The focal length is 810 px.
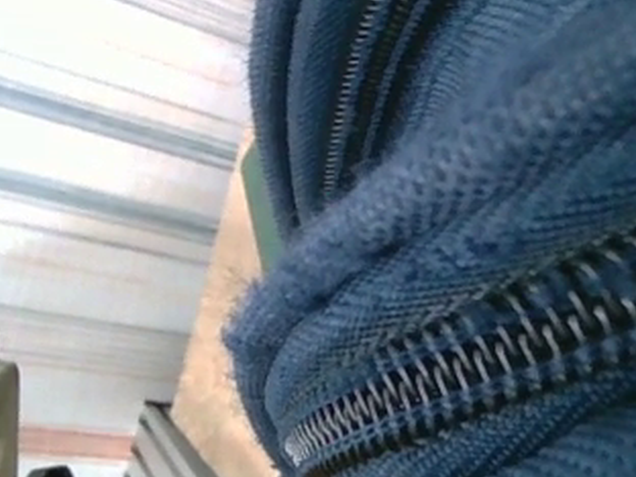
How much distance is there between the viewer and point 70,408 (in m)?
0.765

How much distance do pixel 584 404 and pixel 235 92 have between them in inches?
28.82

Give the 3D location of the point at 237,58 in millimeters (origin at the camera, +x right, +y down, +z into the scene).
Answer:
(-73, -167, 757)

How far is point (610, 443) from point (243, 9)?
2.427 feet

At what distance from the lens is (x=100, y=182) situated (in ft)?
2.399

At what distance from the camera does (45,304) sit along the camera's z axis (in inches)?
28.95

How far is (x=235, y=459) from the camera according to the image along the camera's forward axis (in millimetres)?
594

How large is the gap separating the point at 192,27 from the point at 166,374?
329 millimetres

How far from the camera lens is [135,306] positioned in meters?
0.769

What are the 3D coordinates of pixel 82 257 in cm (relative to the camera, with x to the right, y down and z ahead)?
(-21.0, 1.8, 74.0)

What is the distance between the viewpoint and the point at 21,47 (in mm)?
682

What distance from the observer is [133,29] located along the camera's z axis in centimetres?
71.5

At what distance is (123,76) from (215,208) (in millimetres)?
147

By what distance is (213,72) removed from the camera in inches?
29.60

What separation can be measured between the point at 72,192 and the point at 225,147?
14.3cm

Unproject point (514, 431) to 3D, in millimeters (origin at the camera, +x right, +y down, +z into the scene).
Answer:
(14, 14, 56)

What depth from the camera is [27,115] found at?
2.279 ft
